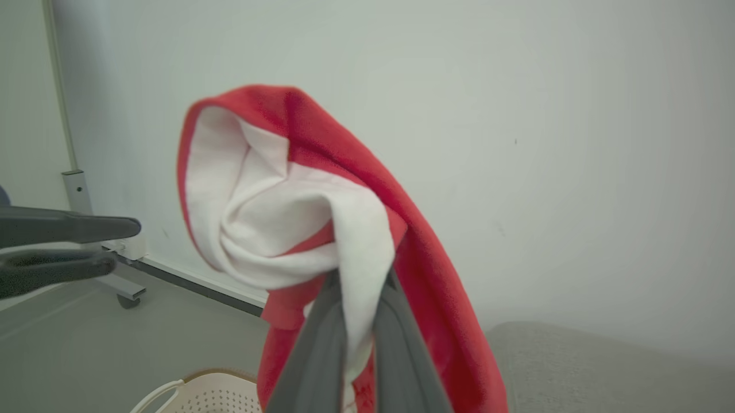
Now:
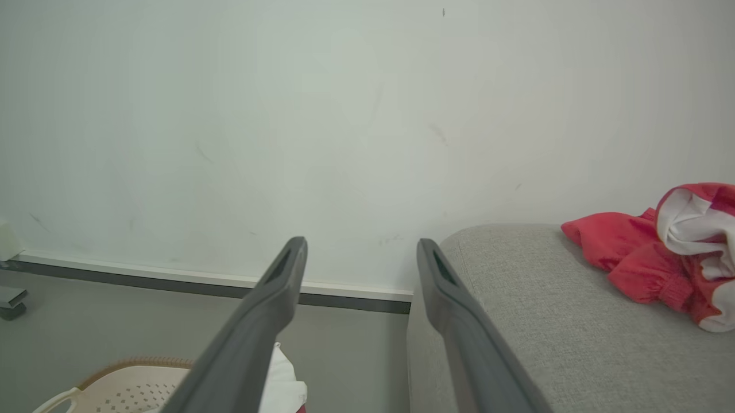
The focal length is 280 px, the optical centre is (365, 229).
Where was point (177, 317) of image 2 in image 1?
[249, 337]
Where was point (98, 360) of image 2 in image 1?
[184, 359]
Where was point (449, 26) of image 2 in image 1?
[520, 152]
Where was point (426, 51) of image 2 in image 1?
[498, 168]
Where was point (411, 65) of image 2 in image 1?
[483, 177]
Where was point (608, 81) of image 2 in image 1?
[666, 211]
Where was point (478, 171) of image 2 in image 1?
[533, 269]
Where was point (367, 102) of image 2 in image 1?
[442, 198]
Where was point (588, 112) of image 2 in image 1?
[645, 235]
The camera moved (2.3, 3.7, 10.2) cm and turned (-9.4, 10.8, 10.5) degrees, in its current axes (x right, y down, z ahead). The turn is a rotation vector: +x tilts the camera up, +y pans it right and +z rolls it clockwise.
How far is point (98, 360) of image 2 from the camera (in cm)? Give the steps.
Same point in image 1: (184, 359)
Lens distortion: too large to triangulate
Depth: about 53.7 cm
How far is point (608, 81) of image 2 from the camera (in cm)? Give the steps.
Same point in image 1: (666, 211)
Lens distortion: too large to triangulate
Depth: about 40.4 cm
